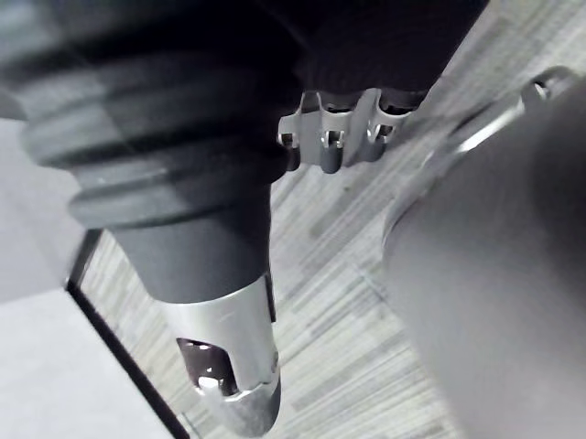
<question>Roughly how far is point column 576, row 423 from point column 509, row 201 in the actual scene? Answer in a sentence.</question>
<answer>The segment joining point column 576, row 423 and point column 509, row 201 has a length of 11.0cm.</answer>
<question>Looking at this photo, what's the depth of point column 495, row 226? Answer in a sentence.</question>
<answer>The distance from the camera to point column 495, row 226 comes out to 15.8cm.</answer>
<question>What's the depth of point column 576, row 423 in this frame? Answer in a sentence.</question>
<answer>Relative to the camera, point column 576, row 423 sits at a depth of 9.2cm.</answer>
